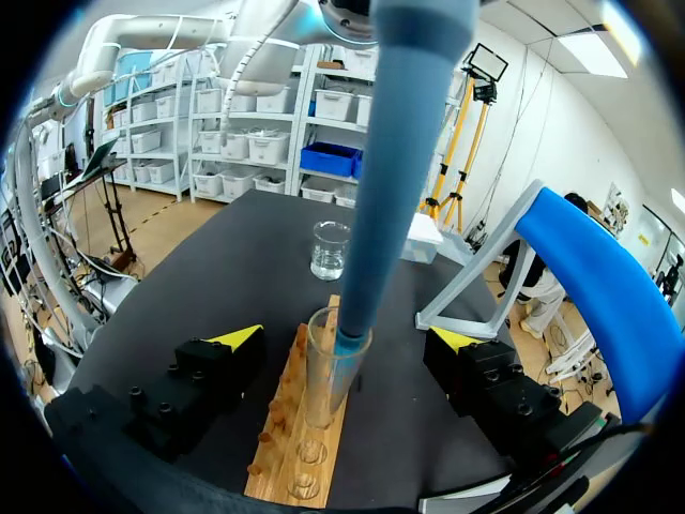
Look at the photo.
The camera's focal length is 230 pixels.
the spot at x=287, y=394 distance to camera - 0.20 m.
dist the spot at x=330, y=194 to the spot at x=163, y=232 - 1.57 m.
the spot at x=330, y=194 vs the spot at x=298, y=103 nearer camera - The spot at x=298, y=103.
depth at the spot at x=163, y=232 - 1.52 m.
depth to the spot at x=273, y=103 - 1.48 m.
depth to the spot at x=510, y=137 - 1.70 m.
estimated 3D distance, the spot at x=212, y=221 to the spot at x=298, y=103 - 1.44 m.
